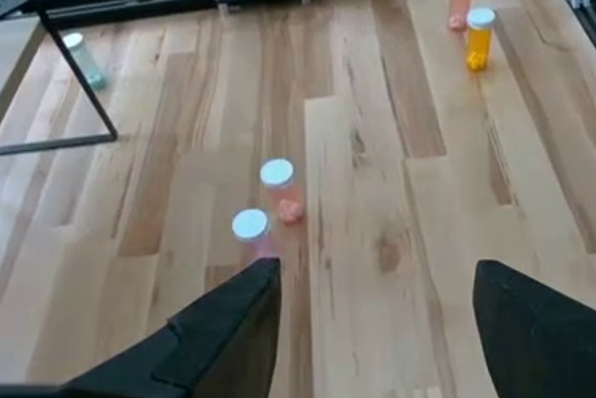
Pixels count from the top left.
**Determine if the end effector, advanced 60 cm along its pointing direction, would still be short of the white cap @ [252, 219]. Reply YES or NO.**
NO

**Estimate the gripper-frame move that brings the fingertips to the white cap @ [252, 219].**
The gripper should go 76 mm to the left, 94 mm down and 260 mm forward.

